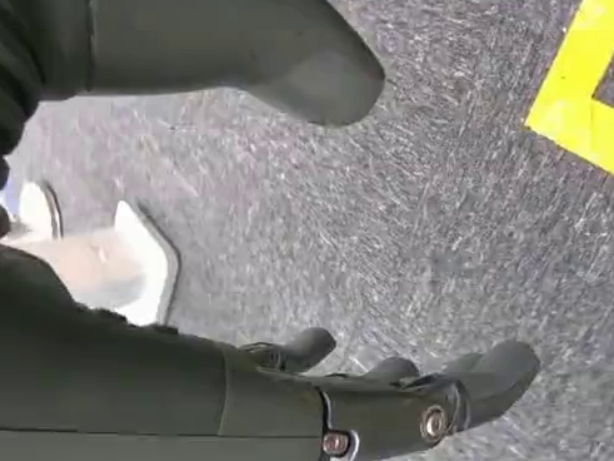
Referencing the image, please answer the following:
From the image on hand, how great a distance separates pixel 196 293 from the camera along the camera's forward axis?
1169 mm

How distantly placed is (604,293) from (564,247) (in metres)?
0.066

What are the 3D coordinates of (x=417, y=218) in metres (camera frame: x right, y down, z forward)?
(0.151, -0.016, 0.725)

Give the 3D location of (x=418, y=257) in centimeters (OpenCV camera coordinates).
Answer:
(15.3, 3.7, 72.8)

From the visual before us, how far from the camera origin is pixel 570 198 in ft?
1.849

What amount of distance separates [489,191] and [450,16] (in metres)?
0.222

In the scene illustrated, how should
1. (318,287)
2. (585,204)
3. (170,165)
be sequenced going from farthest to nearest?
(170,165), (318,287), (585,204)

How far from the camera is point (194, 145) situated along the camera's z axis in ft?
3.659

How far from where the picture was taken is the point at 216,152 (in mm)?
1060

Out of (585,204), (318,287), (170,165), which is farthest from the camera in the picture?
(170,165)

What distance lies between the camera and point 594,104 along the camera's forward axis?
0.537m

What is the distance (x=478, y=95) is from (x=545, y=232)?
18.5 cm

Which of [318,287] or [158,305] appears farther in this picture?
[158,305]

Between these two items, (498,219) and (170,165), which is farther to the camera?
(170,165)

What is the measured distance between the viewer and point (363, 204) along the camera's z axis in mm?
797

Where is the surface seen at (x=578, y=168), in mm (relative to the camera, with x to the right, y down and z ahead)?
(295, -68, 555)

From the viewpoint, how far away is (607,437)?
0.552 m

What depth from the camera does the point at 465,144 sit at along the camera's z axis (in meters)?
0.659

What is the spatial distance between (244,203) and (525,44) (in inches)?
22.69

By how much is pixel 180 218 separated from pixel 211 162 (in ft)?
0.556

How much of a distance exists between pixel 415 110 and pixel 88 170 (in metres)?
1.057

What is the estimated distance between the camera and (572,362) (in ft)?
1.887

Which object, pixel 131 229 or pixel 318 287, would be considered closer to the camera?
pixel 318 287
